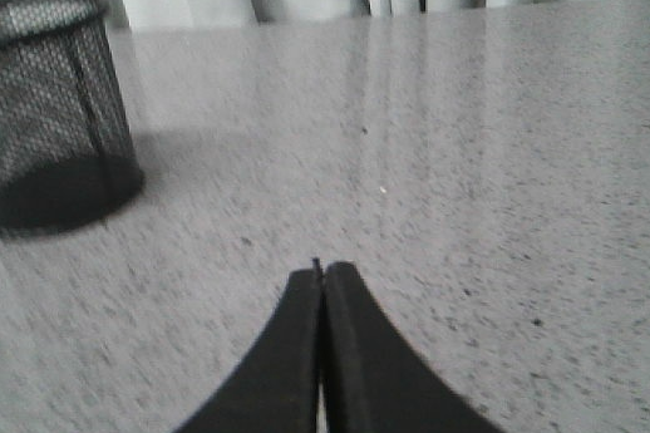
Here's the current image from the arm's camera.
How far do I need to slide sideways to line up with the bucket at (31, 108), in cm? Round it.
Left 13 centimetres.
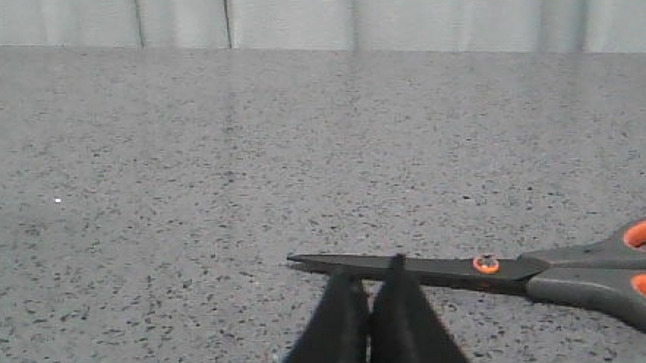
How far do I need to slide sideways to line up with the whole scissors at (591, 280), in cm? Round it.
Right 9 centimetres.
